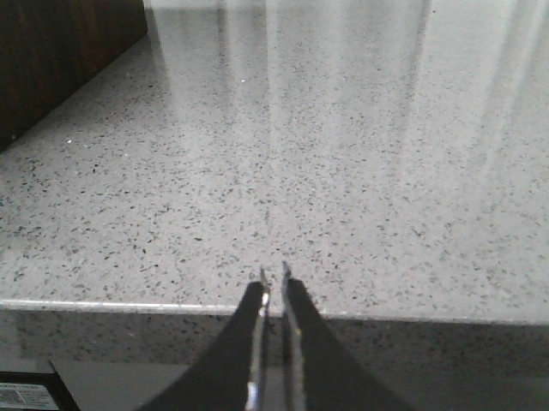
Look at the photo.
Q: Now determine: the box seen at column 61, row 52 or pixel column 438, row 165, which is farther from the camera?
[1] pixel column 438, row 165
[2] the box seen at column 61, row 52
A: 2
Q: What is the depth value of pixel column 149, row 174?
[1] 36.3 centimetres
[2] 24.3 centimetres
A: 2
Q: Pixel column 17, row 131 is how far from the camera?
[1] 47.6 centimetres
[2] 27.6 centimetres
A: 2
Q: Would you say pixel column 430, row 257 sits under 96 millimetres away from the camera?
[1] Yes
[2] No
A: 2
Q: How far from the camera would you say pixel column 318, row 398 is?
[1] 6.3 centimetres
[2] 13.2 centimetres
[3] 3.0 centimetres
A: 1
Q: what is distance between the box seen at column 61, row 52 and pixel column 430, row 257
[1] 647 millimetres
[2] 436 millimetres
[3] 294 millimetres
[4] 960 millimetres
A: 3
